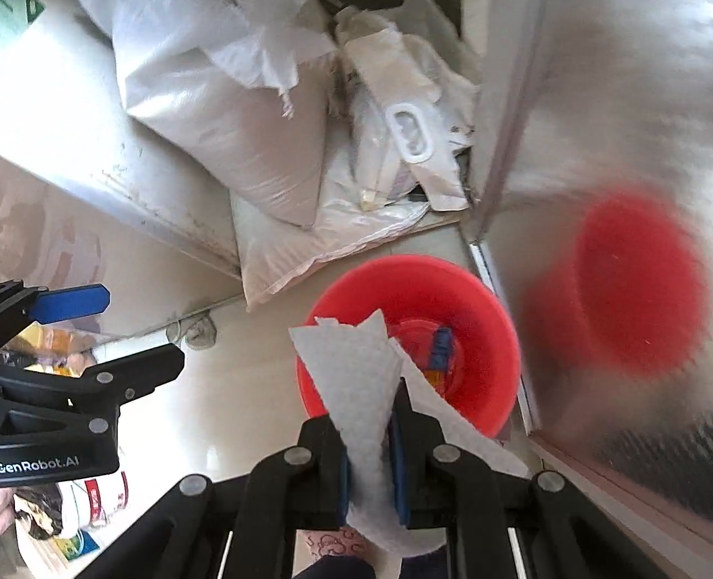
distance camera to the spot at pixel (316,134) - 365 millimeters
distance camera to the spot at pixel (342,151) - 436 millimeters
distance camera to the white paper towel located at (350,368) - 111 millimeters
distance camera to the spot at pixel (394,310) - 440 millimeters
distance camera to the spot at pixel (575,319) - 230 millimeters
